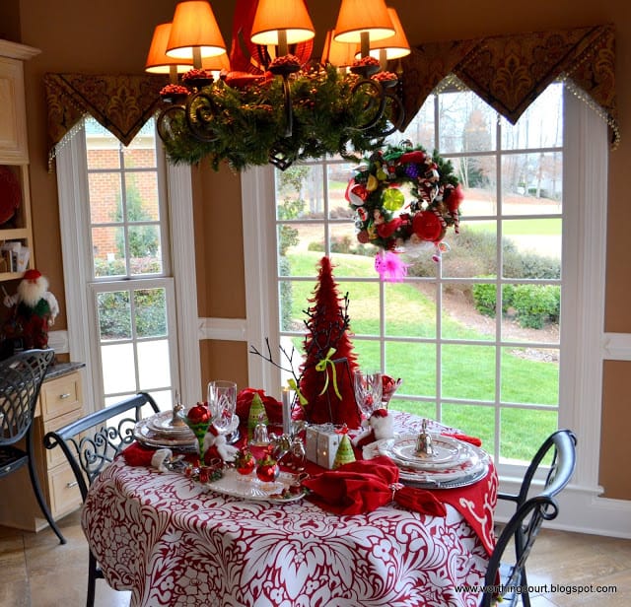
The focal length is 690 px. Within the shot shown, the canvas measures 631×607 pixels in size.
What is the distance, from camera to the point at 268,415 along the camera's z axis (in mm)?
2514

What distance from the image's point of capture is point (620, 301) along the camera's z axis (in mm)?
3152

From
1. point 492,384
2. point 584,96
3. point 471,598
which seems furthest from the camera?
point 492,384

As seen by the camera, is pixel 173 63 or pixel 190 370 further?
pixel 190 370

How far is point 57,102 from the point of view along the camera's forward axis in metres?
3.49

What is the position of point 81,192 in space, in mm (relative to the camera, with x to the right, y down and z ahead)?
(-1252, -593, 3695)

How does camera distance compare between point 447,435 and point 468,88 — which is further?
point 468,88

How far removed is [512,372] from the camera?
3.49 meters

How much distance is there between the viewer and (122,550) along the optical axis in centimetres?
198

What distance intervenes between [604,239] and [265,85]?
1992 millimetres

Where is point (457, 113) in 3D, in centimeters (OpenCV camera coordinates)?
(70, -93, 338)

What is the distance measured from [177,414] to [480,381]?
6.31 ft

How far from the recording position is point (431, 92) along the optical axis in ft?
10.4

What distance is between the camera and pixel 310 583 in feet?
5.52

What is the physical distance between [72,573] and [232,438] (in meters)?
1.29

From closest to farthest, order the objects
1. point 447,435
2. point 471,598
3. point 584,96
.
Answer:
point 471,598 → point 447,435 → point 584,96

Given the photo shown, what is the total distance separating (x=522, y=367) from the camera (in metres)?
3.49

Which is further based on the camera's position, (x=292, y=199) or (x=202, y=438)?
(x=292, y=199)

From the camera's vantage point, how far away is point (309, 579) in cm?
168

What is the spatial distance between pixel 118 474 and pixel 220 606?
0.58 meters

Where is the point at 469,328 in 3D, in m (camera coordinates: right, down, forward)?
(0.79, 0.13, 3.55)

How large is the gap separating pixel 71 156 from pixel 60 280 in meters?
0.66

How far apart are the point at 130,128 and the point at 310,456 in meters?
2.19
